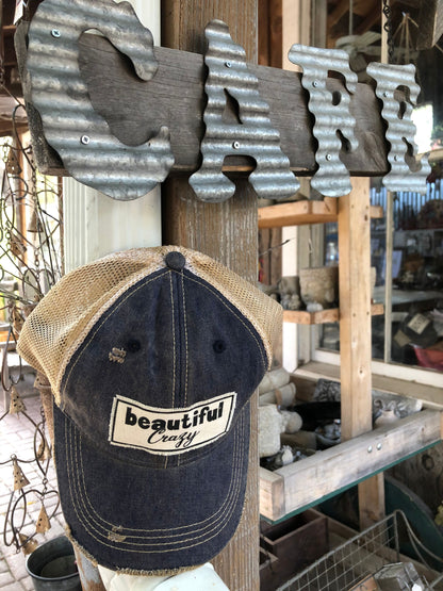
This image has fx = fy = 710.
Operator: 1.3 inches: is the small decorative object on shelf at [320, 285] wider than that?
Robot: yes
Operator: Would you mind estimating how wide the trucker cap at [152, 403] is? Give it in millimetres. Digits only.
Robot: 148
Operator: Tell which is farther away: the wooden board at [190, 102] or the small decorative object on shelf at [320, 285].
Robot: small decorative object on shelf
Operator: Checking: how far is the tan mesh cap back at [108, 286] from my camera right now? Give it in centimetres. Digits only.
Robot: 54.7
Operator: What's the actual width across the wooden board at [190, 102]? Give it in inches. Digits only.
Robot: 4.7
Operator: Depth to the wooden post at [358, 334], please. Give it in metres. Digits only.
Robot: 1.146
